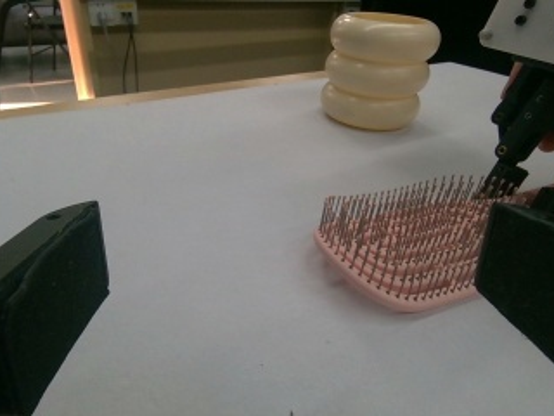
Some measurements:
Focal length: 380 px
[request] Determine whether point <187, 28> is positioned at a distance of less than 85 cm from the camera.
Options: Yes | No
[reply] No
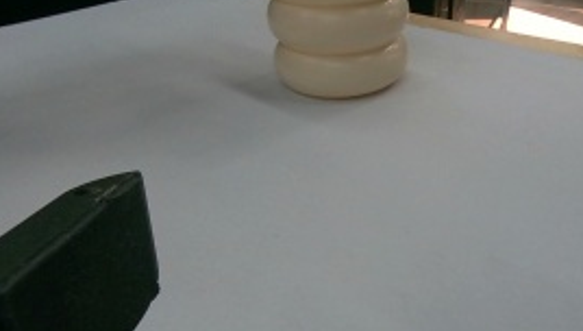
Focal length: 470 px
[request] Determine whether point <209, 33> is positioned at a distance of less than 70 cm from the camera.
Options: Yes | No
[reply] Yes
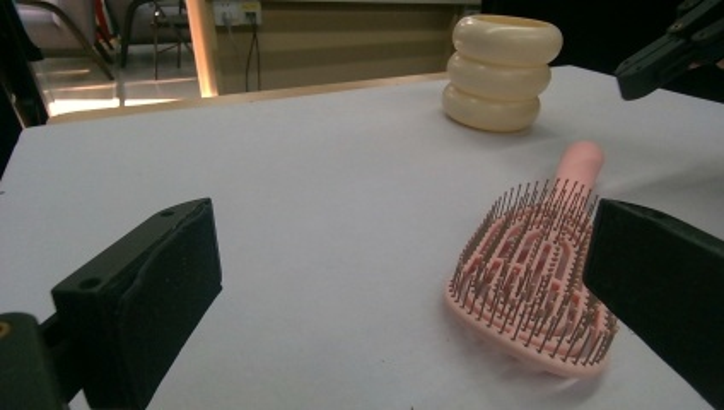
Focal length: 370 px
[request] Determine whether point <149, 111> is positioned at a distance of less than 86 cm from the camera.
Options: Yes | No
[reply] Yes
